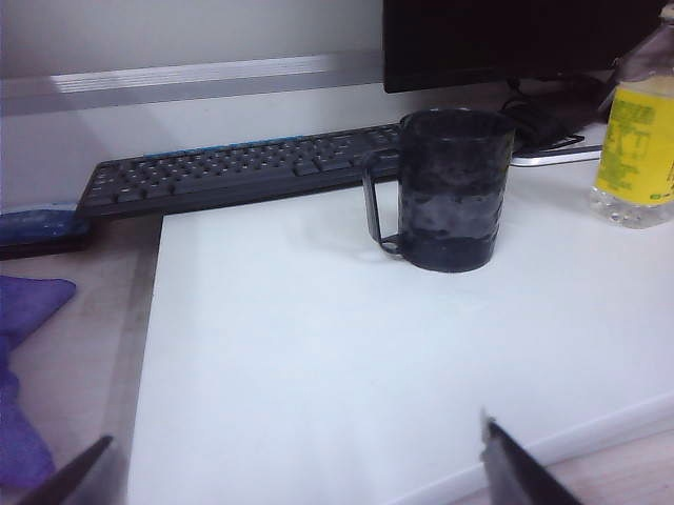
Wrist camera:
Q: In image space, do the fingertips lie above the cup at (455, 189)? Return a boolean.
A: False.
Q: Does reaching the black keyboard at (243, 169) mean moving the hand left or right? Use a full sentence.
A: To reach the black keyboard at (243, 169), the hand has to go left.
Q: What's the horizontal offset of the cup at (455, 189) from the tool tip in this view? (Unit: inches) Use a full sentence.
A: The lateral shift required before the jaws line up with the cup at (455, 189) is 3 inches right.
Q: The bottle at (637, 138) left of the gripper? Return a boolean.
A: False
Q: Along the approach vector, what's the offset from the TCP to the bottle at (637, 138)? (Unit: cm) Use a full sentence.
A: The bottle at (637, 138) lies ahead of the gripper tips, along the gripper axis, by 30 centimetres.
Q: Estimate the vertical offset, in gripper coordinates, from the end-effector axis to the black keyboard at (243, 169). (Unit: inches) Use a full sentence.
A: The gripper's vertical error to the black keyboard at (243, 169), expressed in its own frame, is 3 inches down.
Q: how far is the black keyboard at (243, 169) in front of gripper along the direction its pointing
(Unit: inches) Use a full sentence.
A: The gripper's remaining advance to be level with the black keyboard at (243, 169) is 15 inches.
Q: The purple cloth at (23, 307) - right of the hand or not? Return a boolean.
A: False
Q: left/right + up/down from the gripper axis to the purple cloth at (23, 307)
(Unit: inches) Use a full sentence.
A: The in-plane displacement from the gripper axis to the purple cloth at (23, 307) amounts to 10 inches left and 6 inches down.
